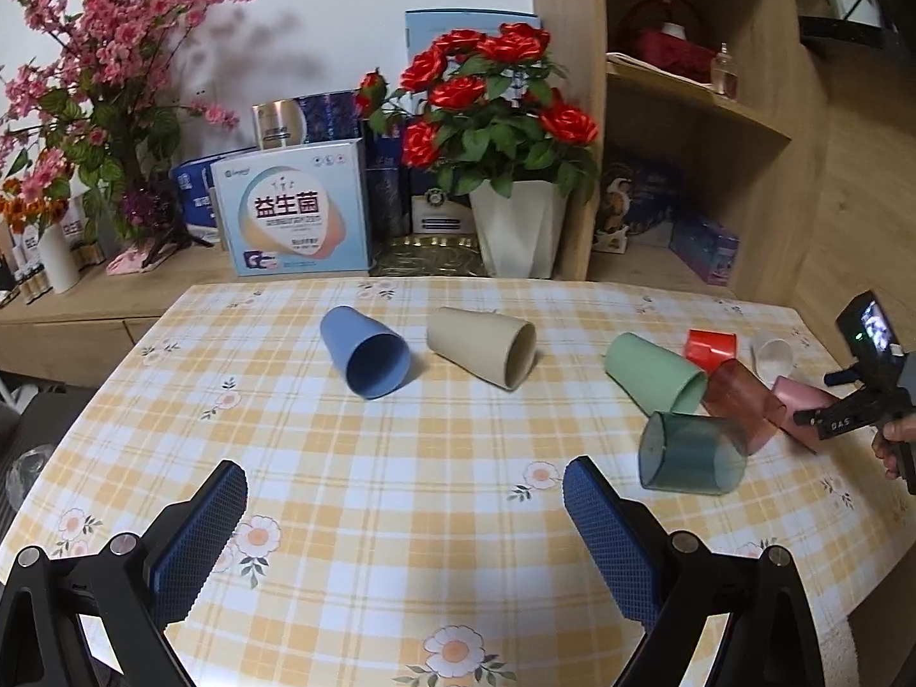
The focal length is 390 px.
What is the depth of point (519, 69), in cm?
37.2
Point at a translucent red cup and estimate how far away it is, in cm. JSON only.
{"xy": [708, 348], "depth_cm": 35.9}
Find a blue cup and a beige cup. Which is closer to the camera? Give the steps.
Blue cup: pixel (371, 357), depth ~ 42.3 cm
Beige cup: pixel (495, 346), depth ~ 36.2 cm
Comparison: 36.2 < 42.3
Closer: beige cup
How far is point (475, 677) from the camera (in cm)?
17.9
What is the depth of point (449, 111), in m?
0.41
